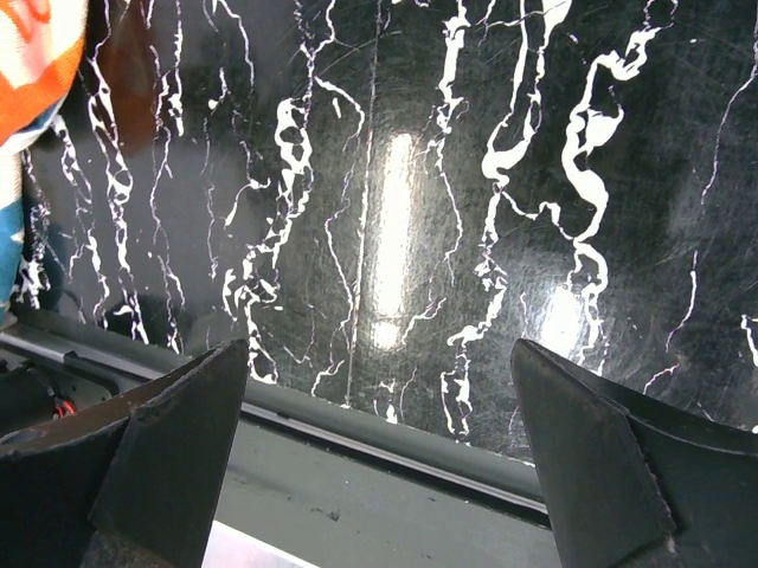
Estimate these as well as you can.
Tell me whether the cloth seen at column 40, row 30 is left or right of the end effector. Left
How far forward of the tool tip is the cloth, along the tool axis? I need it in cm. About 23.8 cm
